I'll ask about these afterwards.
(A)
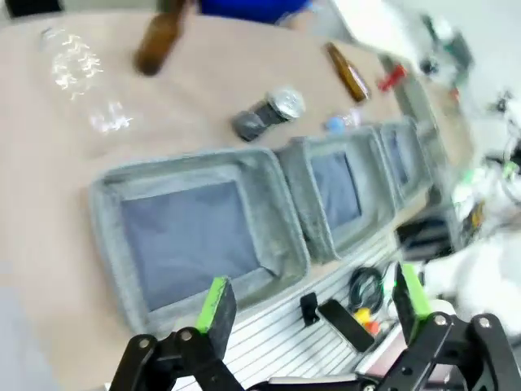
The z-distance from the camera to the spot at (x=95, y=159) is 376 millimeters.
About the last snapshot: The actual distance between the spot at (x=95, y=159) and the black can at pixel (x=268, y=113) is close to 275 millimeters.
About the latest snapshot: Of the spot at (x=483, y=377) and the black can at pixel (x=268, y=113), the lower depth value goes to the spot at (x=483, y=377).
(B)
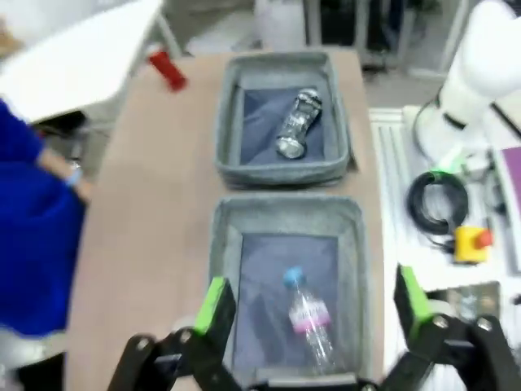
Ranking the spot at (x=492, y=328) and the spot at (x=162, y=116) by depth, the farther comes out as the spot at (x=162, y=116).
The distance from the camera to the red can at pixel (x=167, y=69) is 610 millimeters.
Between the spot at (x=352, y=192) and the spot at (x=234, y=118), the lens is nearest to the spot at (x=352, y=192).
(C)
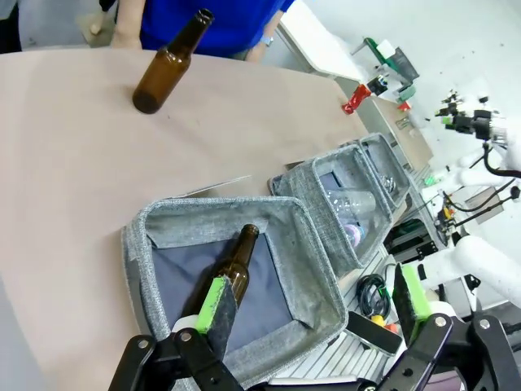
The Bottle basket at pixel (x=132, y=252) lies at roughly 302 millimeters from the camera.
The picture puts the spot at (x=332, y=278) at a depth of 443 millimeters.
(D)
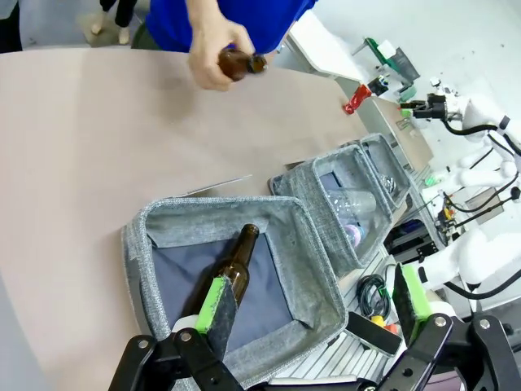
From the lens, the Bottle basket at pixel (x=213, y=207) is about 370 millimeters away.
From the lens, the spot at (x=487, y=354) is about 63 millimeters away.
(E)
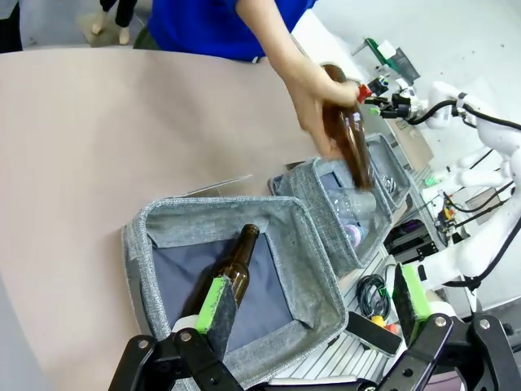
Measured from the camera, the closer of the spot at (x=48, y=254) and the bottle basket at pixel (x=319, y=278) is the spot at (x=48, y=254).
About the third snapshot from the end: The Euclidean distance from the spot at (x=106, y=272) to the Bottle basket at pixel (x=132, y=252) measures 49 millimeters.
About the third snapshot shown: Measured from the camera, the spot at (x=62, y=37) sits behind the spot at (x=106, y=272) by 1064 millimeters.
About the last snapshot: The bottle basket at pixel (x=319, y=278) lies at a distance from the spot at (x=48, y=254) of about 389 millimeters.
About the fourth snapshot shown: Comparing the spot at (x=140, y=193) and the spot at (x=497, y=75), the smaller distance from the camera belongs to the spot at (x=140, y=193).
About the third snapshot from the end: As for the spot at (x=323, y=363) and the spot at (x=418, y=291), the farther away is the spot at (x=323, y=363).
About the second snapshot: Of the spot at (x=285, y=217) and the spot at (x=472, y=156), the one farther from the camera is the spot at (x=472, y=156).
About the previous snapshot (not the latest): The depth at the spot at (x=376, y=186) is 709 millimeters.
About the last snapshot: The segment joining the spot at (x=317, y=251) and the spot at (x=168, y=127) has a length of 315 millimeters.
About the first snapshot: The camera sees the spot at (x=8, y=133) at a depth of 298 millimeters.
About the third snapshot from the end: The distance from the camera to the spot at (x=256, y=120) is 636 millimeters.
